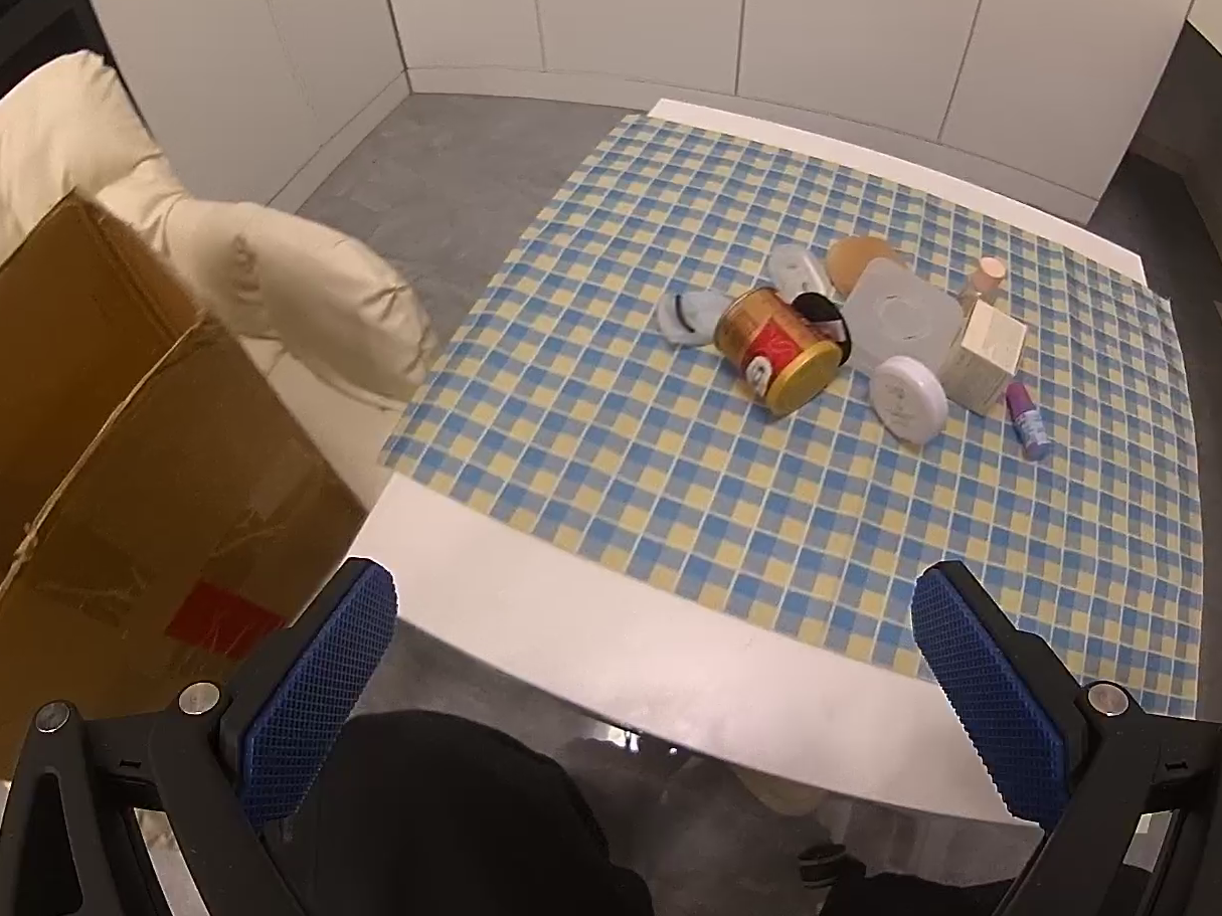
Question: Please estimate how far the cardboard box at pixel (984, 360) lies from the can at pixel (788, 360). I need it in m.
Answer: ~0.132 m

Question: Next: overall length of the can at pixel (788, 360). I need it in m.
Answer: Roughly 0.077 m.

Question: Does a 0.1 m opening suffice to grasp the can at pixel (788, 360) across its width?
Answer: Yes.

Question: How far is the cardboard box at pixel (984, 360) from where the picture was taken? I need it in m.
Answer: That's 0.351 m.

Question: Looking at this photo, is the cream armchair at pixel (335, 329) or the can at pixel (788, 360) farther from where the picture was taken?
Answer: The cream armchair is the farther one.

